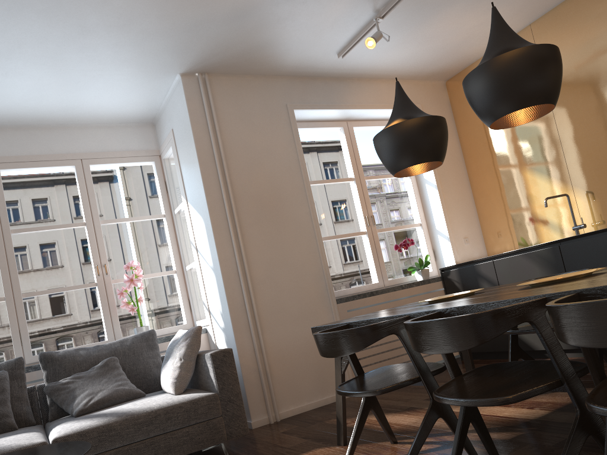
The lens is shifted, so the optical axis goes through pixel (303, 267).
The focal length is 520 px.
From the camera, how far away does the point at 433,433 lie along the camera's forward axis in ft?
9.13

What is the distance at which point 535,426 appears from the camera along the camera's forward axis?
253 centimetres

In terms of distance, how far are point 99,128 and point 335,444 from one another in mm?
3469

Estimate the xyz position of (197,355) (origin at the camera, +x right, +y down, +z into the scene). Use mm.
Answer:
(-713, 596, 3512)

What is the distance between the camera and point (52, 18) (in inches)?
123

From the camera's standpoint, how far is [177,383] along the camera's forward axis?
3.34 meters

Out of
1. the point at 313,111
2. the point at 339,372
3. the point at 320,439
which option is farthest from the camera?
the point at 313,111

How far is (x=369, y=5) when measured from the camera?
146 inches

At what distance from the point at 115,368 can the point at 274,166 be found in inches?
79.1

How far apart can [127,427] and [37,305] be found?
56.3 m

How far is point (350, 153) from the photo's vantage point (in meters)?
5.04

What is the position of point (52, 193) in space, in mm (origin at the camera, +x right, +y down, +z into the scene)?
(-25979, -7607, 54246)

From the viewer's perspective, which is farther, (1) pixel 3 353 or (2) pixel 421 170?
(1) pixel 3 353

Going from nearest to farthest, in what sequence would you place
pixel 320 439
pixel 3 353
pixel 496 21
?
1. pixel 496 21
2. pixel 320 439
3. pixel 3 353

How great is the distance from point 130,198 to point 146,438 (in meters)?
53.9

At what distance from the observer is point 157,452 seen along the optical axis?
3.01 m

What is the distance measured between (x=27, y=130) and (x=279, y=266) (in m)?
2.43

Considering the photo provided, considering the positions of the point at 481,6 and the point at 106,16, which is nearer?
the point at 106,16

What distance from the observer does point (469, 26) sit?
4.36 meters

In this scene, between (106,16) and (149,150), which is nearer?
(106,16)

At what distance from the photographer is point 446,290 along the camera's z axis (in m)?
4.95

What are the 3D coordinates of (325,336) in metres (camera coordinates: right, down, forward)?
(0.10, 0.31, 2.35)

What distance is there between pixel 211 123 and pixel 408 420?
2.67m
